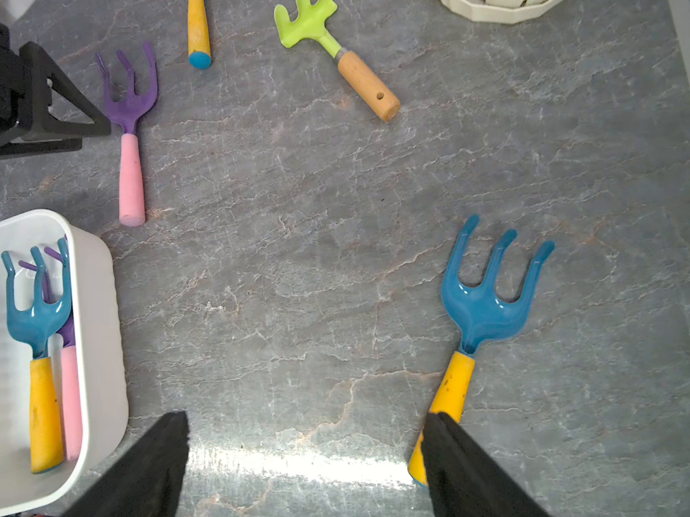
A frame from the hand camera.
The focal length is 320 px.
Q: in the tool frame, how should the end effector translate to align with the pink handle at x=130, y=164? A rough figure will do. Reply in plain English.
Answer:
Needs 20 cm left and 1 cm up to point at the pink handle at x=130, y=164.
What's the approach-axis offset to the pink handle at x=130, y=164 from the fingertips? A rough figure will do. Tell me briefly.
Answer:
30 cm forward.
